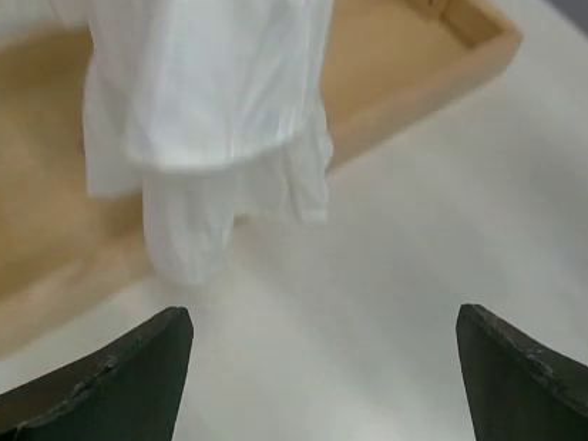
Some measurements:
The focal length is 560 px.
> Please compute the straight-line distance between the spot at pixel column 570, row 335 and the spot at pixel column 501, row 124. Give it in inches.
~9.0 inches.
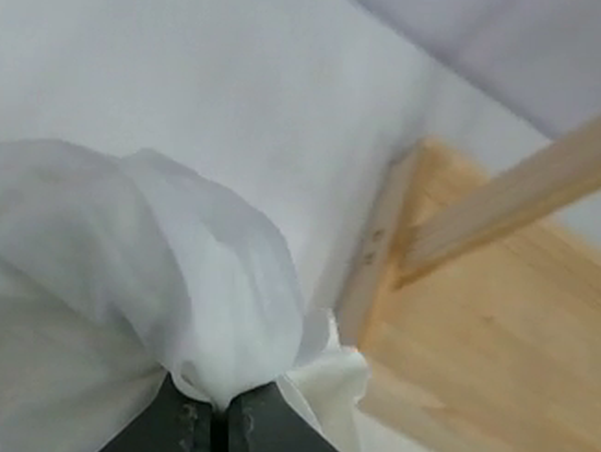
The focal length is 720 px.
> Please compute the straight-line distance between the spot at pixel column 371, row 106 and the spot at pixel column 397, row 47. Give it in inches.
~3.5 inches.
